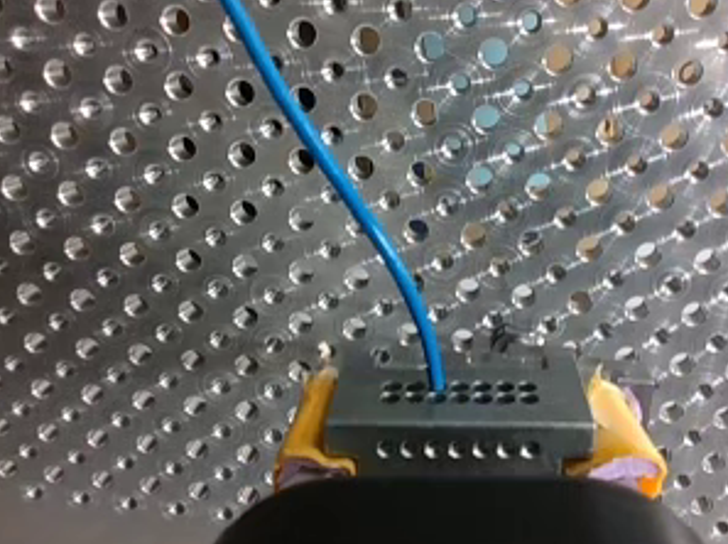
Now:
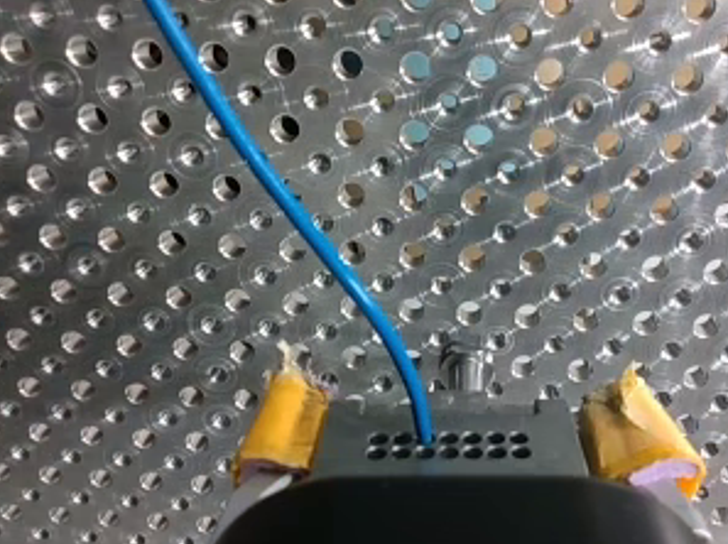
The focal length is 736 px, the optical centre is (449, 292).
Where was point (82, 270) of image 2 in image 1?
[151, 235]
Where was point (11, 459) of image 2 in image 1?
[60, 420]
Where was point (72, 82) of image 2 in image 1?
[163, 51]
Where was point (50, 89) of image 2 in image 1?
[141, 55]
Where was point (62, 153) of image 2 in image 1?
[145, 119]
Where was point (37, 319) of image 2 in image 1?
[103, 281]
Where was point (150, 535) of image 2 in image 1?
[190, 504]
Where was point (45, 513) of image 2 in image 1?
[88, 477]
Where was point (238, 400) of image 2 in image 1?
[292, 371]
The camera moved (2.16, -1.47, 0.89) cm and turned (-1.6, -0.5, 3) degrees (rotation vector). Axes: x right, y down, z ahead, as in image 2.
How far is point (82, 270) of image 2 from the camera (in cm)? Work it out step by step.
Same point in image 1: (151, 235)
Lens distortion: small
Without the rotation = (151, 235) rotated by (1.6, 0.5, -3) degrees = (155, 230)
Parallax in x = 155 - 82 = 73 px
Pixels from centre = 155 - 449 = -294 px
Depth = (focal length · move right - pixels from centre · move ahead) / parallax = (736 · 2.16 - (-294) · 0.89) / 73 = (1589.76 - (-261.66)) / 73 = 1851.42 / 73 = 25.4 cm
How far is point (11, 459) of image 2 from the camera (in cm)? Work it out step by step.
Same point in image 1: (60, 420)
Lens distortion: small
Without the rotation = (60, 420) rotated by (1.6, 0.5, -3) degrees = (77, 418)
Parallax in x = 77 - 11 = 66 px
Pixels from centre = 77 - 449 = -372 px
Depth = (focal length · move right - pixels from centre · move ahead) / parallax = (736 · 2.16 - (-372) · 0.89) / 66 = (1589.76 - (-331.08)) / 66 = 1920.84 / 66 = 29.1 cm
